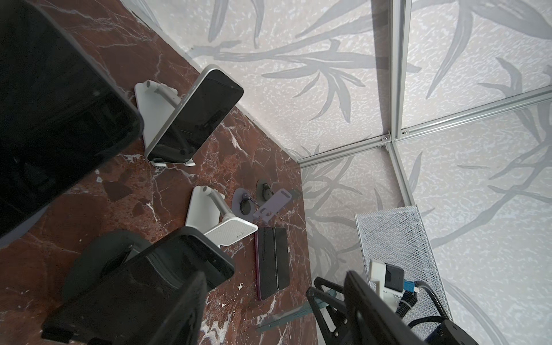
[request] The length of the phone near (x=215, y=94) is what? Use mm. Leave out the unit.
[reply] 146
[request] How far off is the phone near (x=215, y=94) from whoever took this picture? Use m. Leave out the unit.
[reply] 0.241
